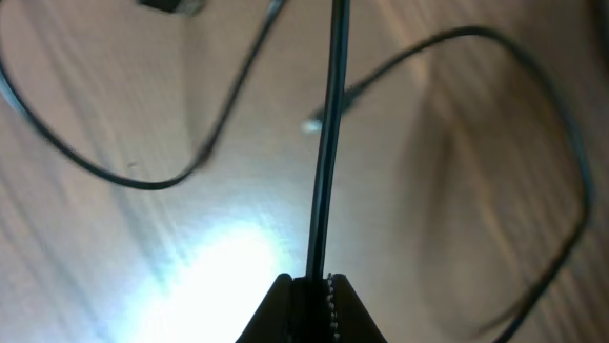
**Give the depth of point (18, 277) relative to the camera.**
It's about 227 mm away.

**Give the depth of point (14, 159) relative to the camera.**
It's about 225 mm away.

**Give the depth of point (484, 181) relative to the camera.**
It's about 182 mm away.

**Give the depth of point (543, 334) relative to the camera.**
It's about 180 mm away.

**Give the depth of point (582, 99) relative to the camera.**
It's about 173 mm away.

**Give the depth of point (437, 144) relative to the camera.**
It's about 185 mm away.

